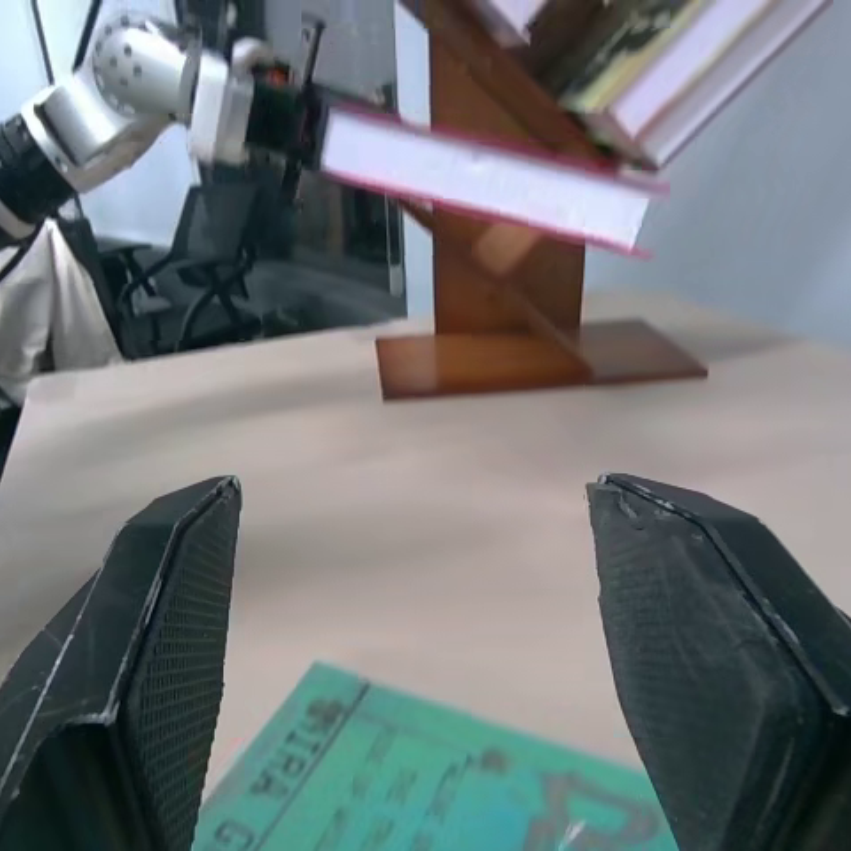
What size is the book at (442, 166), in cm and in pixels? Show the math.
Real size ≈ 18.2 cm
Edges: (324, 136), (641, 217)
Size in the image = √((641 - 324)² + (217 - 136)²) = 327 px
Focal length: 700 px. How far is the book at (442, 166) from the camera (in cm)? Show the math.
Depth = focal length × real size / size in the image = 700 × 18.2 / 327 = 39.0 cm
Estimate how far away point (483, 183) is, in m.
0.385
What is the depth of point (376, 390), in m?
0.645
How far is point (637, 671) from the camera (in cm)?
8.4
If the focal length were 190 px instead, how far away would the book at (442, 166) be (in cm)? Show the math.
Depth = focal length × real size / size in the image = 190 × 18.2 / 327 = 10.6 cm
